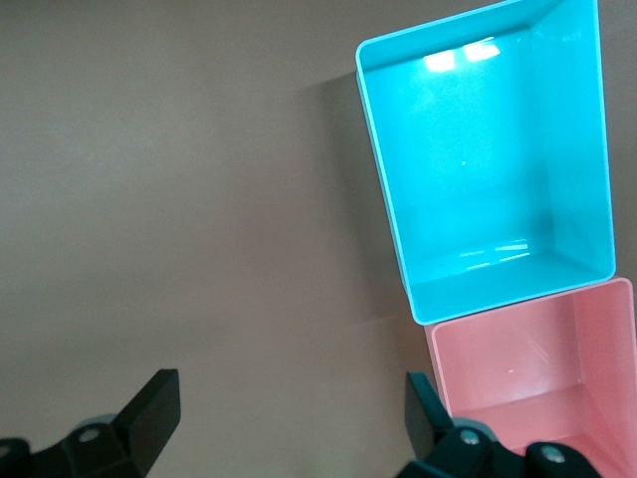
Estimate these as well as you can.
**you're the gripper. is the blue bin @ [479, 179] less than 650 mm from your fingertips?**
Yes.

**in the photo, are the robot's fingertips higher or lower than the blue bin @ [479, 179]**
Lower.

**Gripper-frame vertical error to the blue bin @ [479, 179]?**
Up: 100 mm.

